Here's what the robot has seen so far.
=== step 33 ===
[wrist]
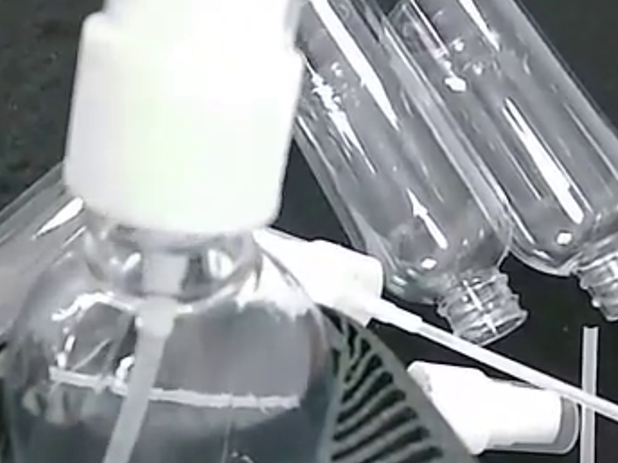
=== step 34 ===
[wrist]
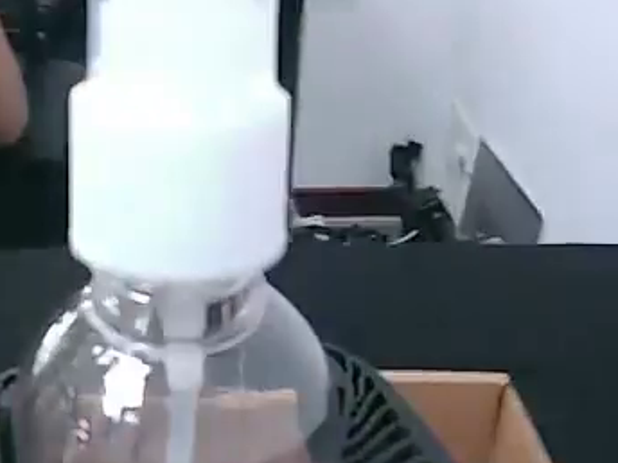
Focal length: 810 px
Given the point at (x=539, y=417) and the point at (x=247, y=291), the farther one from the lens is the point at (x=539, y=417).
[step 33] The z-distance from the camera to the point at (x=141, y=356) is 9.8 cm.
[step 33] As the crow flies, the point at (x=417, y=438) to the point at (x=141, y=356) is 3.4 cm.
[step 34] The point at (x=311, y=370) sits 10.9 cm from the camera.
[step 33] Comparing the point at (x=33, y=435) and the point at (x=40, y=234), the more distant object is the point at (x=40, y=234).
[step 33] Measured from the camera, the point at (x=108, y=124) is 8.9 cm away.
